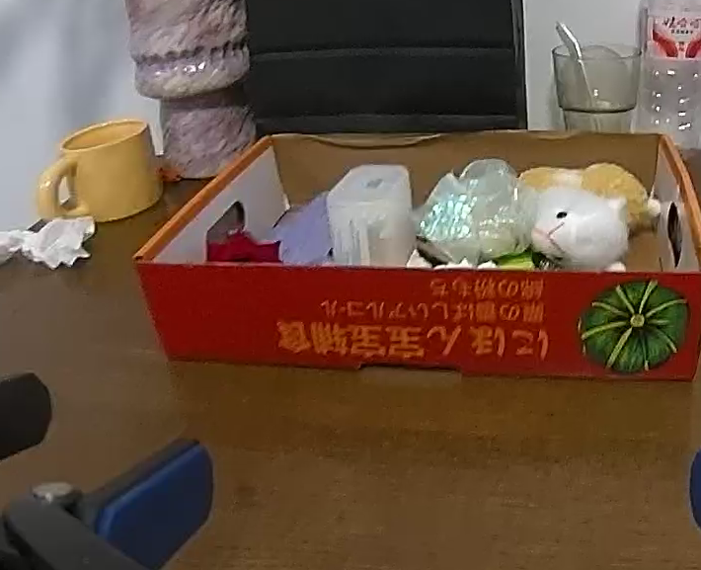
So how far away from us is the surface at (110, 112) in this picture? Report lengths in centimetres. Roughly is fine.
90

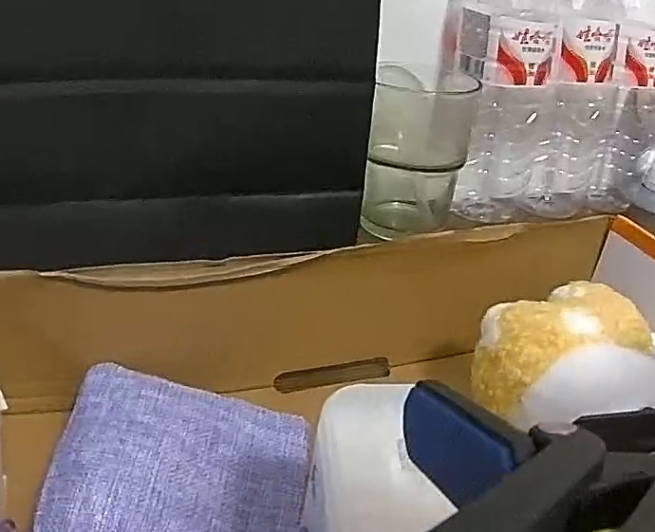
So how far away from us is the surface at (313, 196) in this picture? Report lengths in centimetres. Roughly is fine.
39

